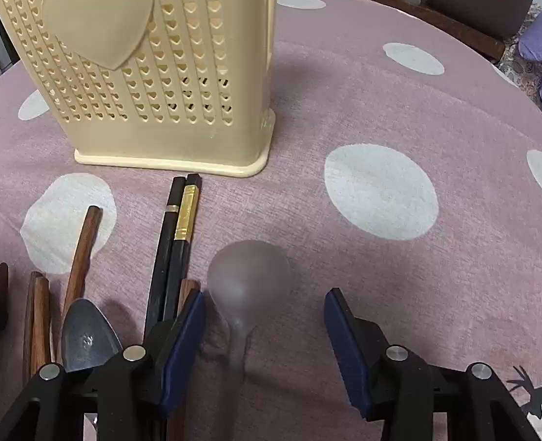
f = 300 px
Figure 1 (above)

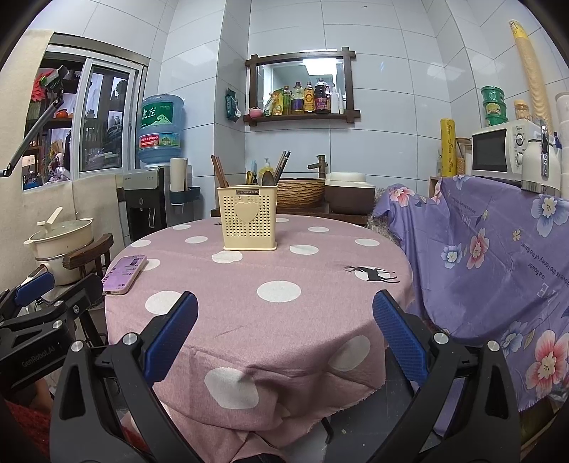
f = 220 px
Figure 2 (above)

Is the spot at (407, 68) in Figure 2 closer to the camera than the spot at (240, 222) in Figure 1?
No
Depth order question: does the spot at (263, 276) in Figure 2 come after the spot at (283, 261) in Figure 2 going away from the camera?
No
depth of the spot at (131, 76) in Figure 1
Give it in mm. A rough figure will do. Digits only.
113
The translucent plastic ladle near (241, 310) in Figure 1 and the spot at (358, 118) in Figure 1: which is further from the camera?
spot at (358, 118) in Figure 1
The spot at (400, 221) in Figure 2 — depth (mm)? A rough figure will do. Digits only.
841
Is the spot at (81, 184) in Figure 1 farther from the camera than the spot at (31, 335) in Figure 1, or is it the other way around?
spot at (81, 184) in Figure 1
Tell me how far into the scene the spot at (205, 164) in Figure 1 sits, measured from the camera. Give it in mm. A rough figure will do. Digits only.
163
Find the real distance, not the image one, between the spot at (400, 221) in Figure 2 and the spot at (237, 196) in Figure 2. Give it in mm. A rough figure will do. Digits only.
697
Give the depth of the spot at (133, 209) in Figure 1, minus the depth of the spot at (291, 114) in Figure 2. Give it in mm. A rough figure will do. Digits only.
-1091
